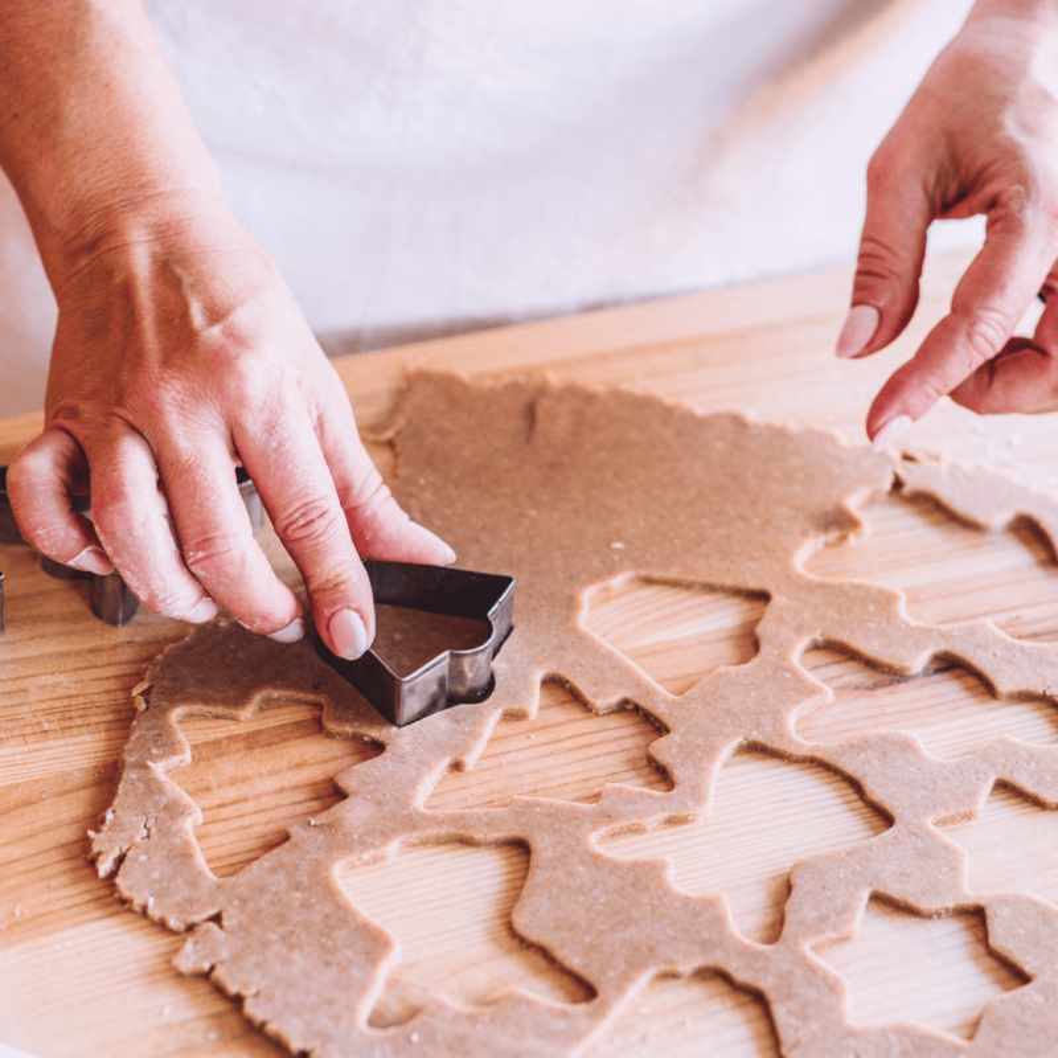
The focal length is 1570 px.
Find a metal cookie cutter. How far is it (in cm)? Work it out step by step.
Location: (443, 667)
Endpoints: (374, 706), (488, 574)
Span in pixels = √((488 - 374)² + (706 - 574)²) = 174 px
Actual span ≈ 4.4 cm
Distance = focal length · actual span / span in pixels = 1570 · 4.4 / 174 = 39.7 cm
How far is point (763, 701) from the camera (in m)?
0.40
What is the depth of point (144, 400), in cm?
38.0
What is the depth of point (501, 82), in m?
0.50
